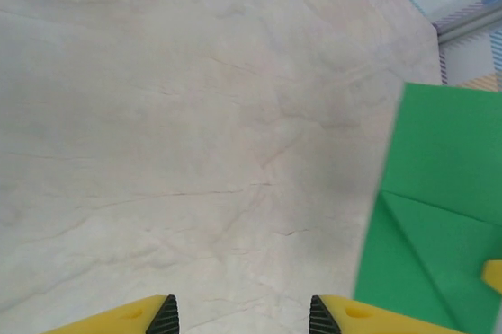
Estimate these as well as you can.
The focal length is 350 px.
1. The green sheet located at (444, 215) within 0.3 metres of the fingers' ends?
Yes.
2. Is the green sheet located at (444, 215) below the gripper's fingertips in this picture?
No.
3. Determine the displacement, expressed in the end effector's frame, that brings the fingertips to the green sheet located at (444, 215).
Right 0.151 metres, down 0.065 metres, forward 0.153 metres.
